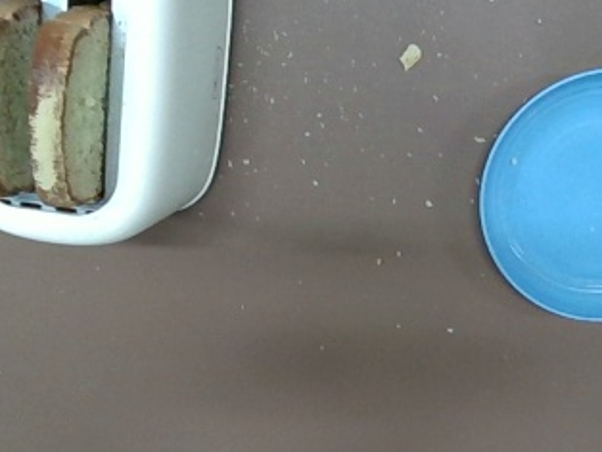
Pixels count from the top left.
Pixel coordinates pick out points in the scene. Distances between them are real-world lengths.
[request] Pixel (x=171, y=382) to pixel (x=461, y=293), how far?
[reply] 0.264 m
[request] How do pixel (x=418, y=184) and pixel (x=0, y=18) compare, which is closer to the camera?
[reply] pixel (x=0, y=18)
[request] What's the camera's distance to pixel (x=244, y=290)?
[reply] 0.632 m
[request] Which of pixel (x=171, y=382) or pixel (x=560, y=73) is the shorter distance from the camera?
[reply] pixel (x=560, y=73)
[request] Depth estimate for pixel (x=461, y=293), please.
[reply] 0.608 m
[request] I'd like the distance from the camera to pixel (x=388, y=246).
[reply] 0.607 m
